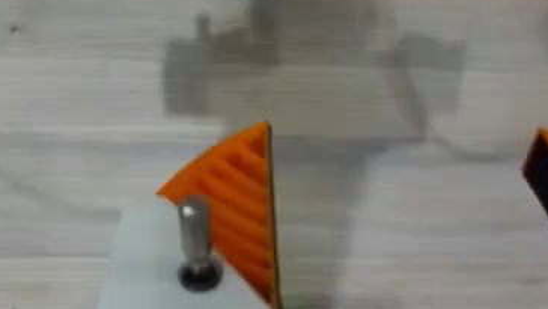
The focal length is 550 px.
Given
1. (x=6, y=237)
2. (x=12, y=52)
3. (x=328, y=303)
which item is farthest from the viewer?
(x=328, y=303)

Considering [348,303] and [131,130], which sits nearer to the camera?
[131,130]

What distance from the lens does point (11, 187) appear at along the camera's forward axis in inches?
13.37

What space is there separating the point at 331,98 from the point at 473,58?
9.4 cm

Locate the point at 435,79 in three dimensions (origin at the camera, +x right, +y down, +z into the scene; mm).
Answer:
(103, -48, 351)

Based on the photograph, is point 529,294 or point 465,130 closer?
point 465,130

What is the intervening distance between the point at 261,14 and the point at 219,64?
0.128 feet

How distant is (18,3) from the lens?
12.31 inches

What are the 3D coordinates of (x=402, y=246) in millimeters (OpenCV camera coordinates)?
(89, 64, 380)

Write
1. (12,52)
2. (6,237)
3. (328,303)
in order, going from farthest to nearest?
(328,303) → (6,237) → (12,52)

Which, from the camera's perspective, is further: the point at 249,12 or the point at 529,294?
the point at 529,294

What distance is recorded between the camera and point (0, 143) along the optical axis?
1.088 feet

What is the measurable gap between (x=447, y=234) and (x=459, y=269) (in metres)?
0.03

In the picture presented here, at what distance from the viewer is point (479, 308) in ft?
1.31

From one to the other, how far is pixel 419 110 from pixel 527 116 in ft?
0.24

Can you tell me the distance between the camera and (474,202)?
377 millimetres

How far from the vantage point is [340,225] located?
1.217 ft

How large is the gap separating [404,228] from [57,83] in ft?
0.80

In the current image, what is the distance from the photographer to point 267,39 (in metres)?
0.33

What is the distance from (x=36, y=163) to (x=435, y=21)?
0.26 meters

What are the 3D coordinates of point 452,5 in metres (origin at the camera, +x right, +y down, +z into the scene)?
(0.111, -0.092, 0.341)

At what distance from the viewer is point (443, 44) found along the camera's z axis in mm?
346

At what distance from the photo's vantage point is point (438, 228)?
1.245ft
